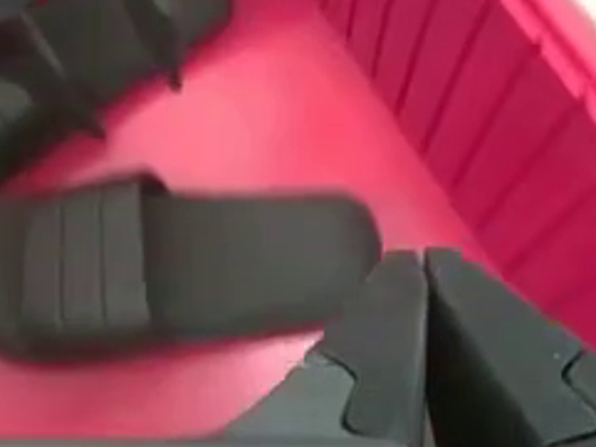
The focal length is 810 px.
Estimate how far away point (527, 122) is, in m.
0.396
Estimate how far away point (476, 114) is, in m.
0.442
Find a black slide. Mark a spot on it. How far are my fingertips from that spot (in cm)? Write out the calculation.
Where the fingertips would meet: at (425, 276), depth ≈ 10.9 cm
Black slide: at (110, 267), depth ≈ 42.6 cm
Forward = object depth − fingertip depth = 42.6 − 10.9 = 31.7 cm
Right of the fingertips ≈ -13.6 cm
Down from the fingertips ≈ 5.0 cm
Total distance = √(forward² + right² + down²) = √(31.7² + (-13.6)² + 5.0²) = 34.9 cm
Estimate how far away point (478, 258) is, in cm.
51.1
